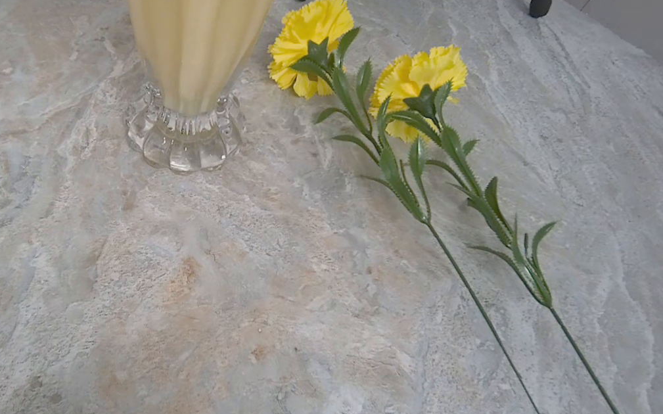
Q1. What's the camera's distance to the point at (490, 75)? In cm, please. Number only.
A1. 45.2

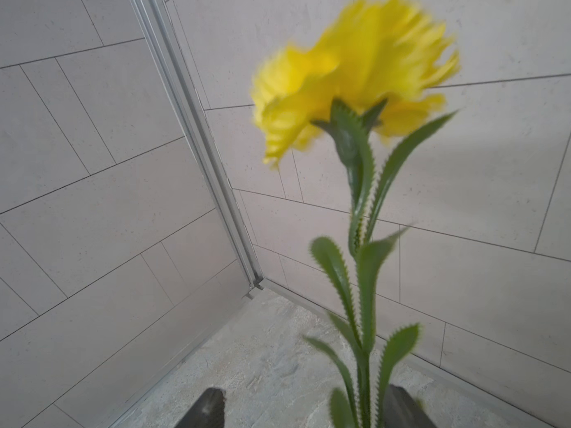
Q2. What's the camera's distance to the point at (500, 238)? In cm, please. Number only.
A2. 22.9

